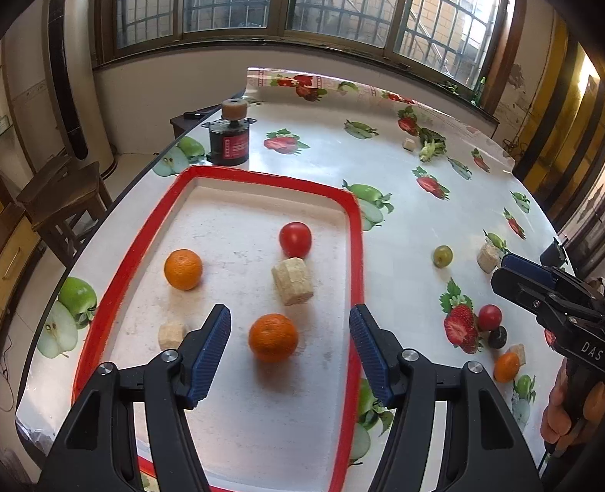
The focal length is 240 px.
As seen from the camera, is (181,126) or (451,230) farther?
(181,126)

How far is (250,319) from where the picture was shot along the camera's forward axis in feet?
0.611

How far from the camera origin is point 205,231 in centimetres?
23.2

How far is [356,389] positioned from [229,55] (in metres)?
1.479

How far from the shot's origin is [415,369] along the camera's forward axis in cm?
6.6

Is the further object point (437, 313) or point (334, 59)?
point (334, 59)

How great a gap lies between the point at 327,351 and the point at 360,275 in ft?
0.230

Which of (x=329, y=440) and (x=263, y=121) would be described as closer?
(x=329, y=440)

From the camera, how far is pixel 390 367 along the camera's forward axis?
0.069 m

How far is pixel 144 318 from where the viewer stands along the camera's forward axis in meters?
0.166

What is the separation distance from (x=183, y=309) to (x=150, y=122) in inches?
70.05

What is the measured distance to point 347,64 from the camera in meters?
0.955

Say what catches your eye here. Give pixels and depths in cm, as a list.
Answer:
- red tomato (296, 239): 21.4 cm
- tray (355, 241): 23.4 cm

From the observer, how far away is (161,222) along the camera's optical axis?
0.705 feet

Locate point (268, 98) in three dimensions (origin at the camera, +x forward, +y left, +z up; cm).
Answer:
(48.2, 7.6, 35.0)

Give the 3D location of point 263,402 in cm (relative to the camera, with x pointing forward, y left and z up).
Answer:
(14.7, 2.8, -11.6)

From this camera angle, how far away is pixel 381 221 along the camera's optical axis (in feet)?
0.943

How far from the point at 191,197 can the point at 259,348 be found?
0.200 metres
